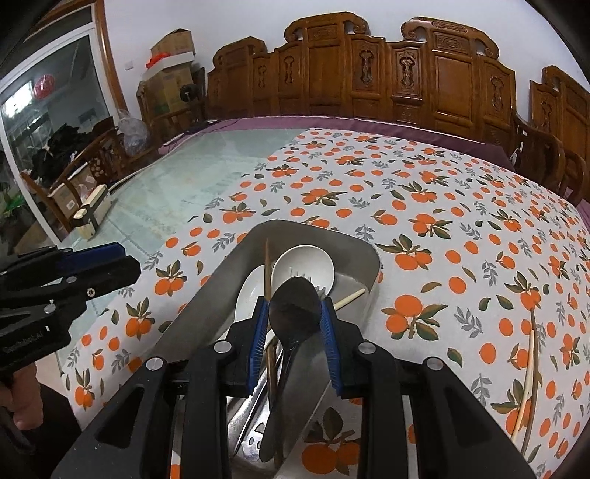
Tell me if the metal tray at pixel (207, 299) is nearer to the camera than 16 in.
Yes
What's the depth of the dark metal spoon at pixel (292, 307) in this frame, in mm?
112 mm
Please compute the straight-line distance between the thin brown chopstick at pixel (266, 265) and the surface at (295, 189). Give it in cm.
18.8 cm
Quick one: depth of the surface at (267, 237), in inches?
8.7 in
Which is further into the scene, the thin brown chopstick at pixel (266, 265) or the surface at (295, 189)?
The surface at (295, 189)
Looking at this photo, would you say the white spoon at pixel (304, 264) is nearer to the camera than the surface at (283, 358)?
No
